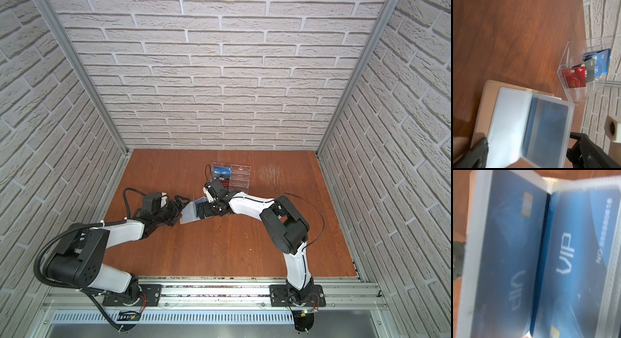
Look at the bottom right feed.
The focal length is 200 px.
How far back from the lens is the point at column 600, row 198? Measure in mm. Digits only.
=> 88
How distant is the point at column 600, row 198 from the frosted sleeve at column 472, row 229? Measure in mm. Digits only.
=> 54
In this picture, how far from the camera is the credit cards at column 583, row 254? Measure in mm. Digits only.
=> 92
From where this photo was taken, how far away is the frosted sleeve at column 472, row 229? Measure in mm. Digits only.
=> 81
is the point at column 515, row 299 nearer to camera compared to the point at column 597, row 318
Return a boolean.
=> false
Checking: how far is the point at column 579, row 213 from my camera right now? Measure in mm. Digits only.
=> 95
